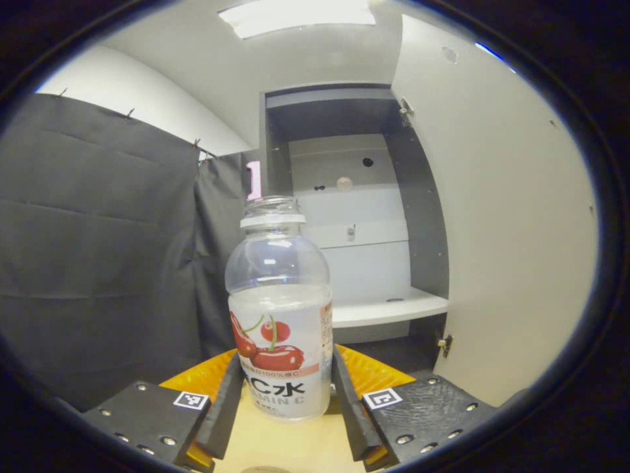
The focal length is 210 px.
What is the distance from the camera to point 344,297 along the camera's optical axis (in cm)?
56.9

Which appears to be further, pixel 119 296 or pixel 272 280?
pixel 119 296

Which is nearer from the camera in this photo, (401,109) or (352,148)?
(401,109)

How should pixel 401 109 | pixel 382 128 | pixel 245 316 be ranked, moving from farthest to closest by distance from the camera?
pixel 382 128 → pixel 401 109 → pixel 245 316

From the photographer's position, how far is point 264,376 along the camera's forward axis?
0.317 feet

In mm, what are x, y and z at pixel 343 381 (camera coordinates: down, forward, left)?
(91, 91, -21)

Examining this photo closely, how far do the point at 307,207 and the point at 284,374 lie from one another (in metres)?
0.546

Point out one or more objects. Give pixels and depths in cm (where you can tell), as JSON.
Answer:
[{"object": "clear bottle", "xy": [279, 309]}, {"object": "bare white shelf", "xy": [389, 307]}, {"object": "cabinet", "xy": [359, 217], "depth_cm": 60.7}, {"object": "wooden table", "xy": [287, 446]}]

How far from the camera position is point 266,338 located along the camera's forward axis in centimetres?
9.6

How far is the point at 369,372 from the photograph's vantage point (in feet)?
0.326

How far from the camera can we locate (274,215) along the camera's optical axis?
115mm

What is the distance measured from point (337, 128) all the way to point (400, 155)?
0.726 feet

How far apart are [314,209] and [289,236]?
502mm

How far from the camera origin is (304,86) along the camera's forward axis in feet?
1.440

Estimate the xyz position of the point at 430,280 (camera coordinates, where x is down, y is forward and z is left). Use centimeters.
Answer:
(12.0, 45.5, -29.1)

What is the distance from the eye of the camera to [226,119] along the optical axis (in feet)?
6.846

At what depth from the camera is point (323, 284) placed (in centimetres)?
11.8

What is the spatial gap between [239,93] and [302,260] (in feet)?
8.447
